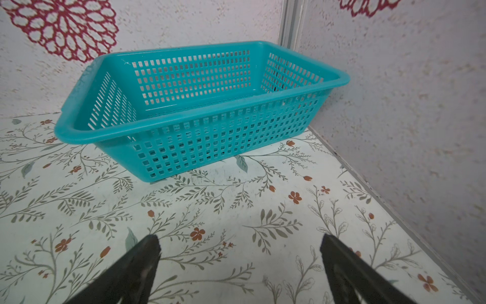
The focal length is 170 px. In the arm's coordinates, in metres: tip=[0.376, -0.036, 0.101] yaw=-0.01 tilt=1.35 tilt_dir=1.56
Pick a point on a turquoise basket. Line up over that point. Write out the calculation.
Turquoise basket: pixel (176, 122)
Spot straight below the gripper: (240, 292)
Offset right in the picture ≈ -0.060 m
Offset up in the picture ≈ 0.098 m
Picture right, in the arm's axes = (cos(yaw), sin(yaw)) = (cos(-0.01), sin(-0.01)) = (1.000, -0.010)
Picture up, in the arm's axes = (-sin(yaw), cos(yaw)) = (0.010, 1.000)
Move = offset right × picture right + offset up × picture up = -0.060 × (1.000, -0.010) + 0.098 × (0.010, 1.000) = (-0.059, 0.099) m
New position = tip + move = (0.376, -0.036) + (-0.059, 0.099) = (0.317, 0.063) m
Length of the move = √((-0.059)² + 0.099²) = 0.115 m
Lined up already (within 0.02 m)? 0.115 ≥ 0.02, so no
